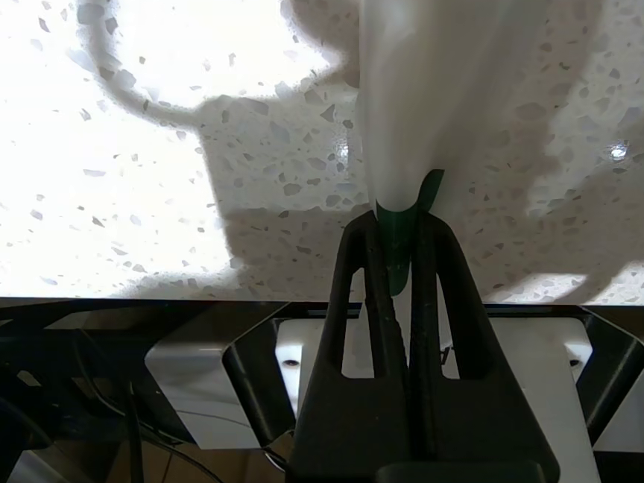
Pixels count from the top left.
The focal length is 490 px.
Looking at pixel x=545, y=285 and pixel x=283, y=342, what sits nearer the lens is pixel x=545, y=285.
Looking at pixel x=330, y=442 and pixel x=46, y=77, what sits nearer the lens is pixel x=330, y=442.
Looking at pixel x=588, y=36 and pixel x=194, y=416, what sits nearer the lens is pixel x=588, y=36.
The estimated depth of pixel x=361, y=199 from the camera is 11.9 cm.
The Euclidean distance from pixel x=194, y=416 to pixel x=330, y=442 measures 31.2 cm.
Going straight from pixel x=545, y=285 to pixel x=588, y=36 covers 7.1 cm.
